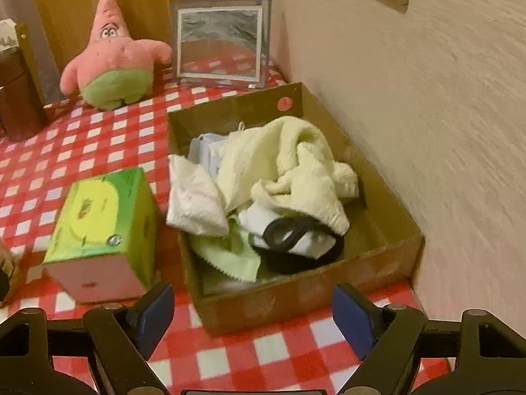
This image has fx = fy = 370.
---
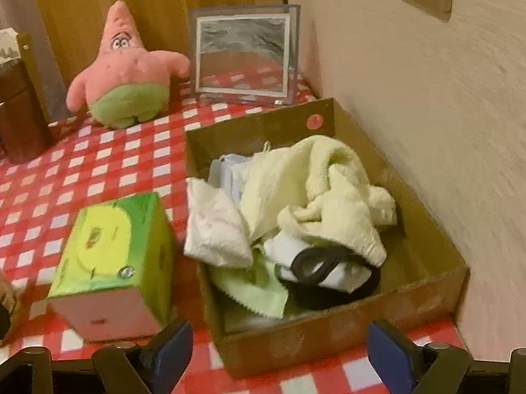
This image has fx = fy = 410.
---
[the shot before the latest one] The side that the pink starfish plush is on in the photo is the left.
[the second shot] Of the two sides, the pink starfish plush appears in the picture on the left.
